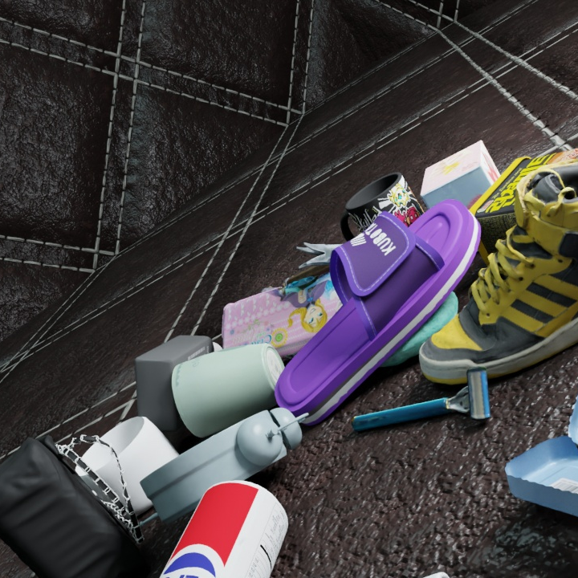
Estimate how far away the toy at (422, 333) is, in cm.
72.5
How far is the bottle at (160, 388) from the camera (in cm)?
88.3
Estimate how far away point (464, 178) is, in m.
0.814
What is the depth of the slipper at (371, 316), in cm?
70.6
